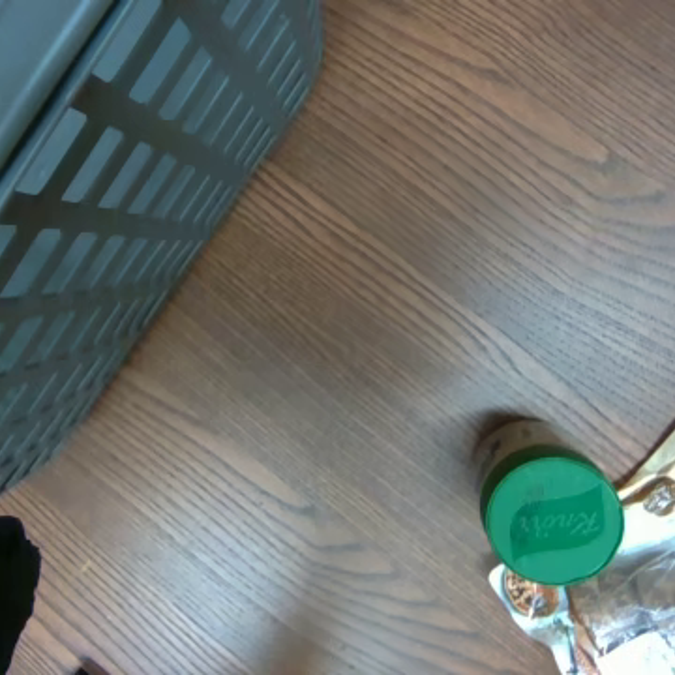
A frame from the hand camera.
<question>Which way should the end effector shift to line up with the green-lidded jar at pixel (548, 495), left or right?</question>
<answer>right</answer>
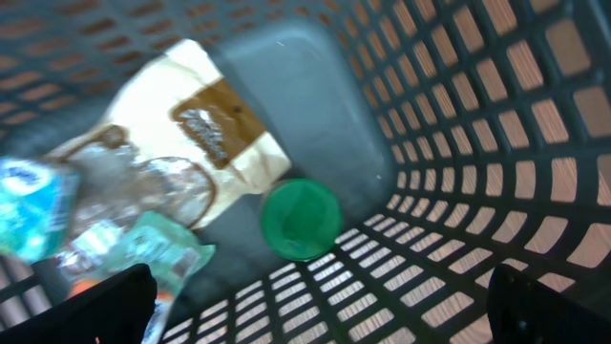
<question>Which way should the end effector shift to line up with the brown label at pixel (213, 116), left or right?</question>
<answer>left</answer>
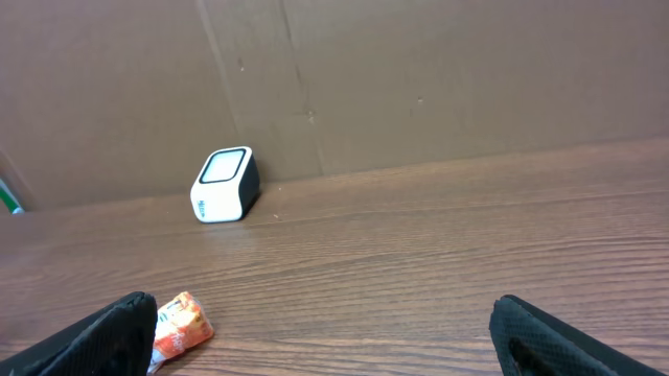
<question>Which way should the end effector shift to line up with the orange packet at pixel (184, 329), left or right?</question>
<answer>left</answer>
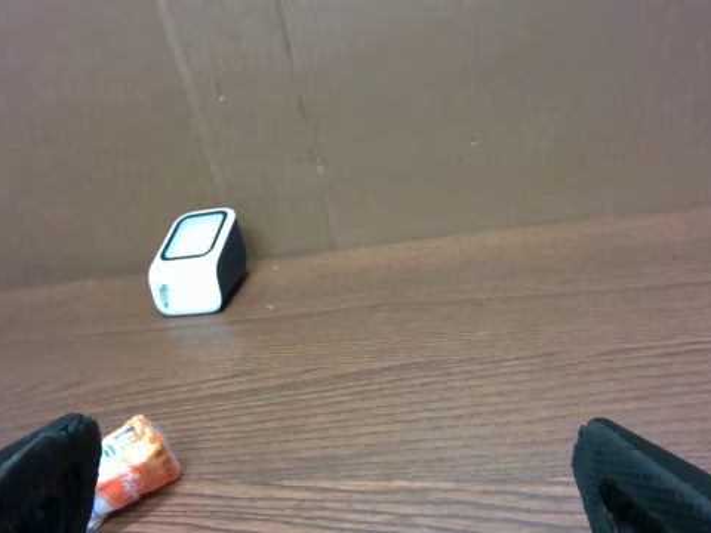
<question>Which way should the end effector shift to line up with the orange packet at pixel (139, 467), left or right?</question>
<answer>left</answer>
